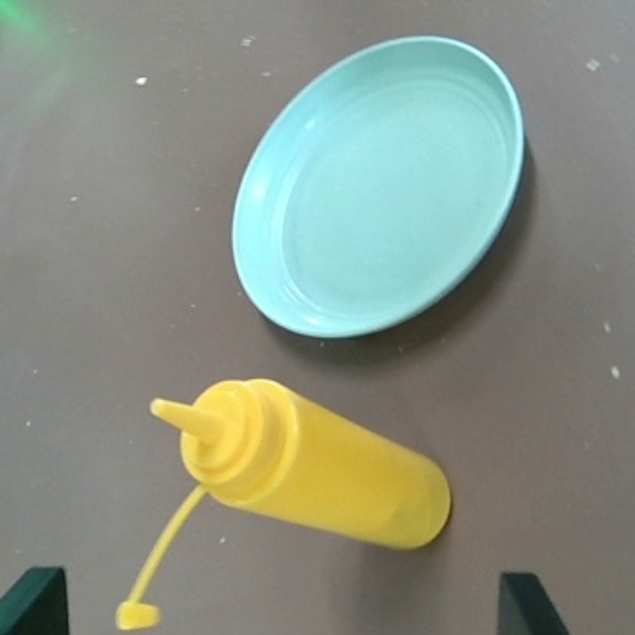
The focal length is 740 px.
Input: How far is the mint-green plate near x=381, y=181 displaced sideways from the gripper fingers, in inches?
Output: 1.6 in right
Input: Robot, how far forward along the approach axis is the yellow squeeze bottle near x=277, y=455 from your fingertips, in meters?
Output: about 0.094 m
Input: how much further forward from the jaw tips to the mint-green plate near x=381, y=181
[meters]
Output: about 0.306 m
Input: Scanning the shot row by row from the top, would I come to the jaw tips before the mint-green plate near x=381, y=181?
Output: no
